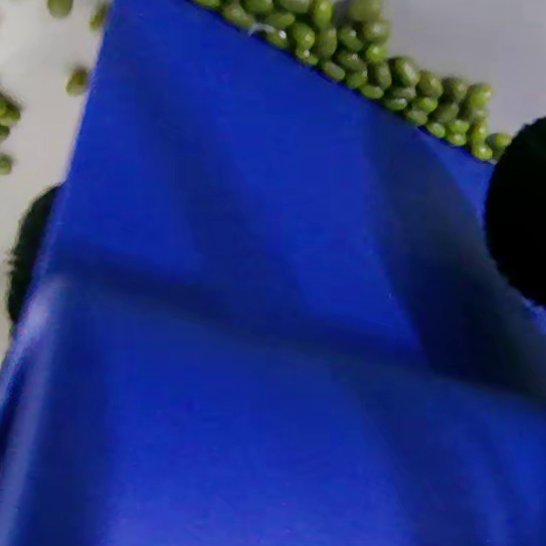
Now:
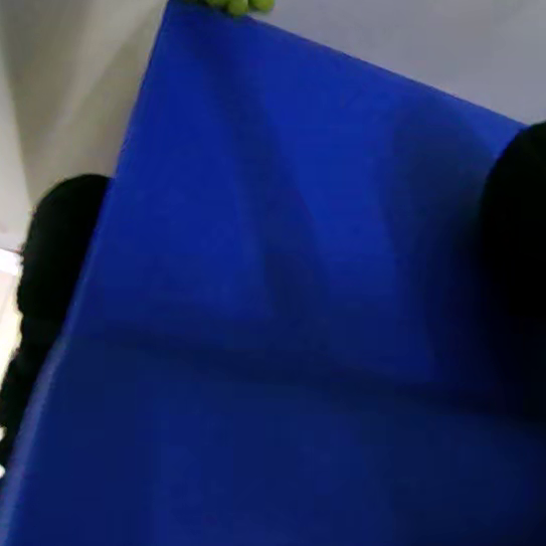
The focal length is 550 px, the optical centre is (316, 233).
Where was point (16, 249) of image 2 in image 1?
out of view
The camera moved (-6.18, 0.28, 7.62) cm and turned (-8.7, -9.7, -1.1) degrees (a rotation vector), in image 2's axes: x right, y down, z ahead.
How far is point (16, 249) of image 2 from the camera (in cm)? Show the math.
Same point in image 1: out of view, so can't triangulate
Estimated depth ≈ 35.5 cm
